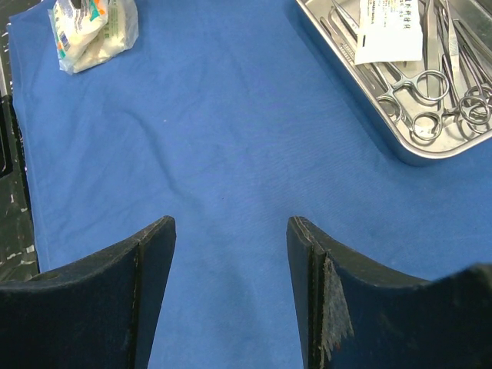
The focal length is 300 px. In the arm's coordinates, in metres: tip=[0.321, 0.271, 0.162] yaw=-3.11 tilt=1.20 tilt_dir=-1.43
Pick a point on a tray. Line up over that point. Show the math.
Tray: pixel (400, 150)
Going straight down, the gripper lands at: (273, 249)
Error right in the picture: about 0.111 m
Error up in the picture: about 0.074 m
Picture right, in the arm's axes = (cos(yaw), sin(yaw)) = (cos(-3.11), sin(-3.11)) = (-1.000, -0.032)
Picture up, in the arm's axes = (-sin(yaw), cos(yaw)) = (0.032, -1.000)
Move = error right * picture right + error up * picture up = 0.111 * (-1.000, -0.032) + 0.074 * (0.032, -1.000) = (-0.109, -0.078) m
New position = tip + move = (0.321, 0.271) + (-0.109, -0.078) = (0.212, 0.193) m
Distance to move = sqrt((-0.109)^2 + (-0.078)^2) = 0.134 m
Already lined up (within 0.02 m)? 0.134 >= 0.02, so no
